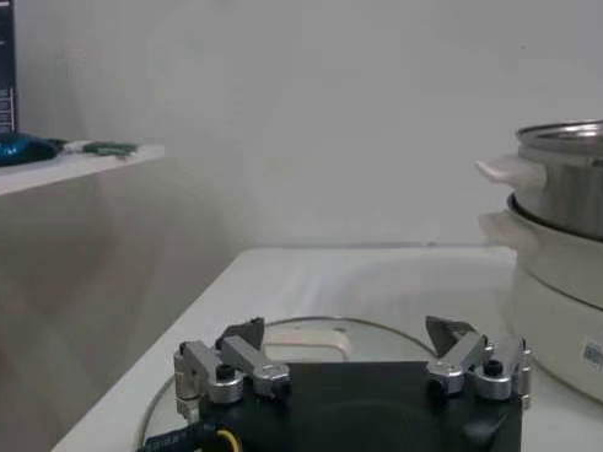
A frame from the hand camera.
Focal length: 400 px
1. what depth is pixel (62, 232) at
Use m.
Depth: 0.879 m.
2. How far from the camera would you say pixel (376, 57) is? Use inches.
25.7 in, roughly.
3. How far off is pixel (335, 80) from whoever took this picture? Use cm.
67.8 cm from the camera.
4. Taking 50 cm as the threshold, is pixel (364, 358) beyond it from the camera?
No.
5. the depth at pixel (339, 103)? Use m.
0.687 m, roughly.
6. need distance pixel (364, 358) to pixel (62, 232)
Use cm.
Just about 74.4 cm.
